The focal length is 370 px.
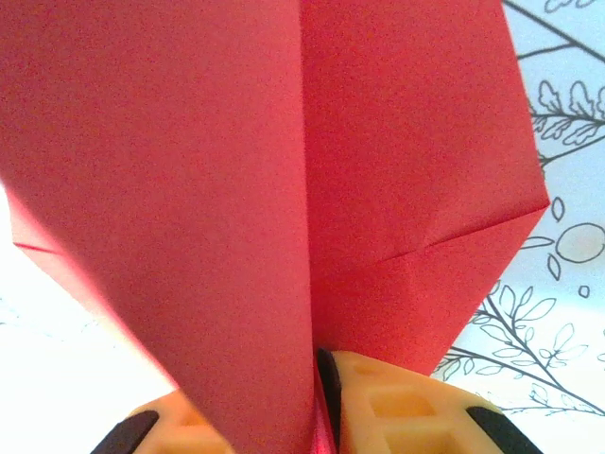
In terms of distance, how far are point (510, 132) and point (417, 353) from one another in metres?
0.051

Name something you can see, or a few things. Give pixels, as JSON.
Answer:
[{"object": "paper", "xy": [285, 189]}]

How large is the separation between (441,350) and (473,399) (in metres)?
0.021

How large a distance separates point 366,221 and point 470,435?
3.8 centimetres

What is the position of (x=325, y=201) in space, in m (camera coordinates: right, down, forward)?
(0.004, -0.004, 0.066)

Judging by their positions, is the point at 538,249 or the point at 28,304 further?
the point at 28,304

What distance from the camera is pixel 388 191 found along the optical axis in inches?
2.65

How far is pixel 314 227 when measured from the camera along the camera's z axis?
0.221ft

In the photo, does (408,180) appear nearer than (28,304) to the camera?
Yes

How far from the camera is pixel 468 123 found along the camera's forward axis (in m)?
0.061

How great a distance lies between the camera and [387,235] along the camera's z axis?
70 mm

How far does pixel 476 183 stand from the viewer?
0.065 m

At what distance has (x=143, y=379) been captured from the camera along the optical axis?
10.3 cm

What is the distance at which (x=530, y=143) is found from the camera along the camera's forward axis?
6.4 cm

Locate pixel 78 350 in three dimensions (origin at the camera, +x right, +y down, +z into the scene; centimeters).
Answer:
(-6.3, 3.4, 10.1)

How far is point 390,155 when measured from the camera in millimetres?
65
